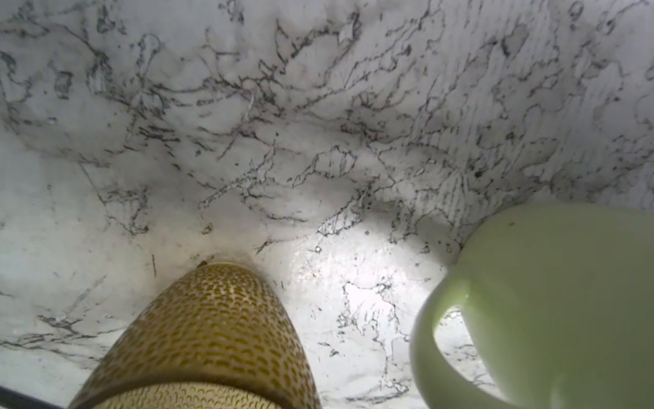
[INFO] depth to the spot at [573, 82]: 6 in.
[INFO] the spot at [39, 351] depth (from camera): 6 in.
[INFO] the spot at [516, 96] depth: 6 in.
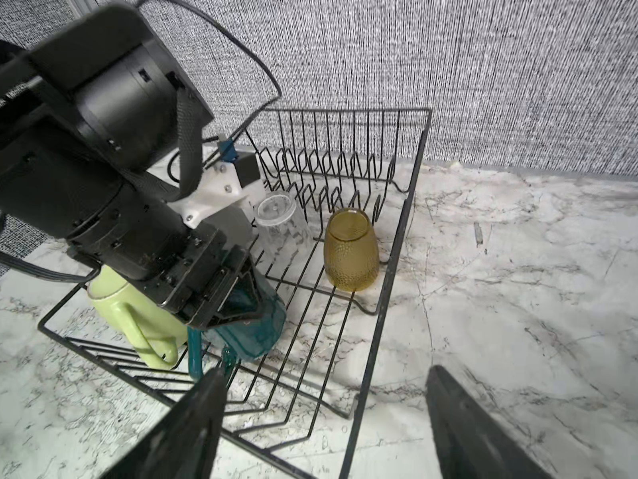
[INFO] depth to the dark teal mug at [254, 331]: 10 in.
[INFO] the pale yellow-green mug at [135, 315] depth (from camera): 11 in.
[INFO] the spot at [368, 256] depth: 12 in.
